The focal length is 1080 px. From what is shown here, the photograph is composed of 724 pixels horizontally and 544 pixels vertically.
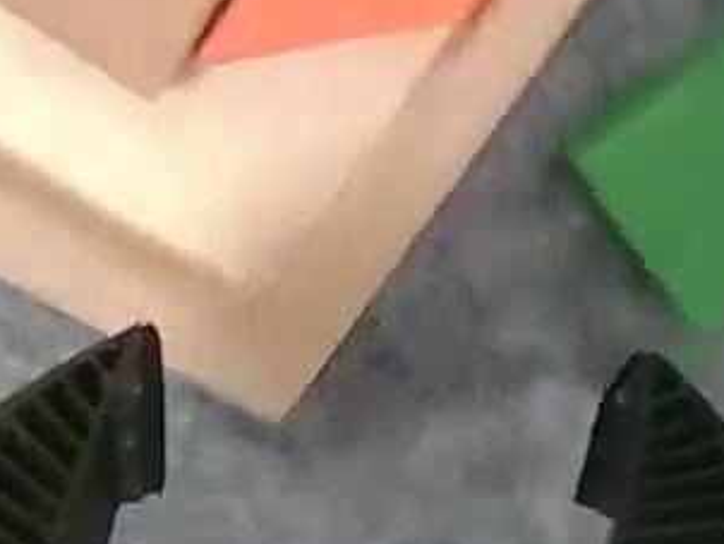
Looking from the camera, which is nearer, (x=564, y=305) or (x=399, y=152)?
(x=399, y=152)

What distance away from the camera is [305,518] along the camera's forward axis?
0.560 feet

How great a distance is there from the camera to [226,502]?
0.166m

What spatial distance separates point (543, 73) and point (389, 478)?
66 mm

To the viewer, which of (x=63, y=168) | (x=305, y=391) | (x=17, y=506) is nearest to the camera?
(x=17, y=506)

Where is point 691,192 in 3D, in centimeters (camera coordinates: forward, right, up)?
(15.7, 4.6, 1.1)

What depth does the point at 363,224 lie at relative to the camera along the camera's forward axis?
0.489 ft

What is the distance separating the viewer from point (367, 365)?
0.164 metres

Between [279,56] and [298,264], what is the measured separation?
0.095 ft

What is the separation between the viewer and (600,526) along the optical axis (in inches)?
7.23

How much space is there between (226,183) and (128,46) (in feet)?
0.079

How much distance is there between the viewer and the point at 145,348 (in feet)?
0.382

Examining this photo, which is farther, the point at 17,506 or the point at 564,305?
the point at 564,305

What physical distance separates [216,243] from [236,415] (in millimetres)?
28

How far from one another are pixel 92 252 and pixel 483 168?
57 mm

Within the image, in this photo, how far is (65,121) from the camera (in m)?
0.139

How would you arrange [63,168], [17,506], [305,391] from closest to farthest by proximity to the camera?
[17,506] → [63,168] → [305,391]

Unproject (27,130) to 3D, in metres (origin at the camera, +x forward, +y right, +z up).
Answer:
(0.138, -0.044, 0.019)

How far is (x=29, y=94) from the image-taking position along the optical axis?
137 mm

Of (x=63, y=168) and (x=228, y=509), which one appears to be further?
(x=228, y=509)

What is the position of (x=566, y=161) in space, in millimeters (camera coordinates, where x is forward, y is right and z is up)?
(159, 29, 16)

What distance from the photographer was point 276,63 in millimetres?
143
